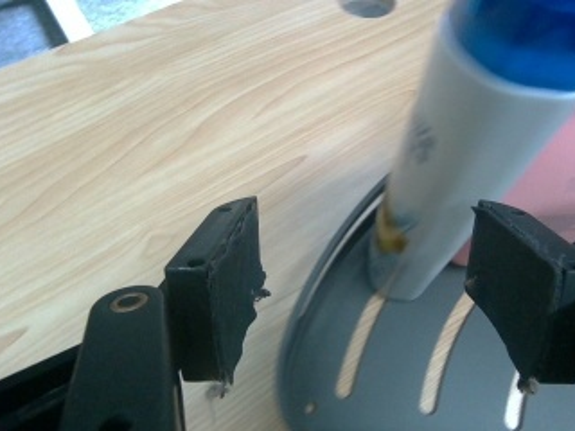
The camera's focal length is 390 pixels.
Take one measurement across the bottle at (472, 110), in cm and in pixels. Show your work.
True size ≈ 4.2 cm
Opposite edges: (425, 70), (531, 159)
Size in pixels = √((531 − 425)² + (159 − 70)²) = 138 px
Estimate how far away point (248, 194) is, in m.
0.237
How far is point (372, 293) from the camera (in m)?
0.210
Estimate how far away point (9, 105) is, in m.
0.262
